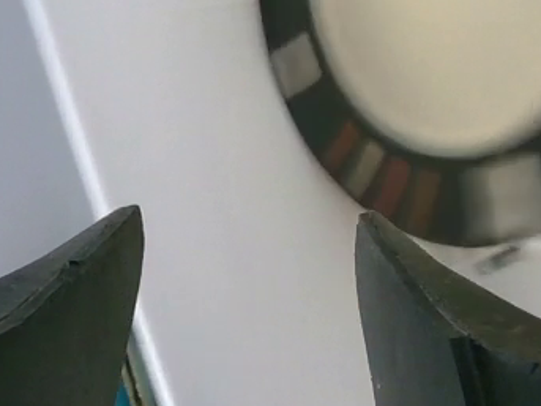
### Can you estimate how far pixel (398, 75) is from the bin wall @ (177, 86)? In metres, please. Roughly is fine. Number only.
0.11

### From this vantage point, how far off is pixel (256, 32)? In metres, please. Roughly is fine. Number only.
0.32

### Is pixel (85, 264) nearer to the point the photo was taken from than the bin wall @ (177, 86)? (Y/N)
Y

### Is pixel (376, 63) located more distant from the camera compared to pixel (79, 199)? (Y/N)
N

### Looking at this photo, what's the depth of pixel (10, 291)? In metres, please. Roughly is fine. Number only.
0.09

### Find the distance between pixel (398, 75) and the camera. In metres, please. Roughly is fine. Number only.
0.26

